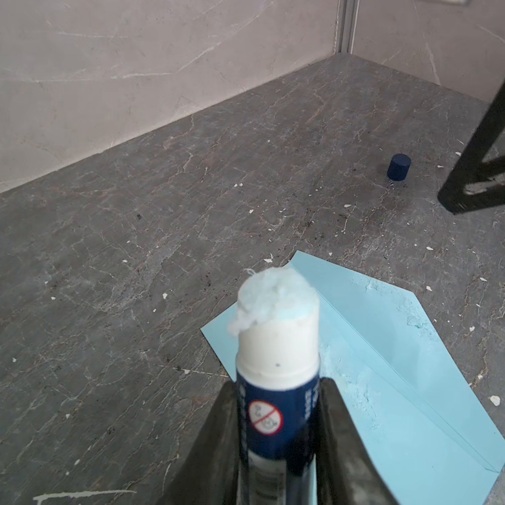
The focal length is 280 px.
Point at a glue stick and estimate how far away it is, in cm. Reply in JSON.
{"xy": [275, 325], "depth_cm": 6.1}
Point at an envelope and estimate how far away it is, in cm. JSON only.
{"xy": [438, 449], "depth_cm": 20.3}
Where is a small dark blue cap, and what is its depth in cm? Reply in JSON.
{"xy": [399, 165], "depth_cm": 37.2}
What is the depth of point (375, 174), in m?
0.397
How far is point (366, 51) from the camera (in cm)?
69.7
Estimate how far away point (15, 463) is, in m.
0.206
